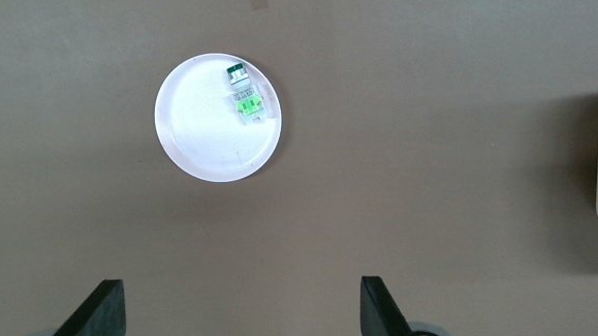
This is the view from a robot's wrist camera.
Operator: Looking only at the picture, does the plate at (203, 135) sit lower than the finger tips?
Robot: no
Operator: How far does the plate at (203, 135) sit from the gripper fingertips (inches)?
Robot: 17.3
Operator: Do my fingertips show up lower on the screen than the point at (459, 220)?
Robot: yes
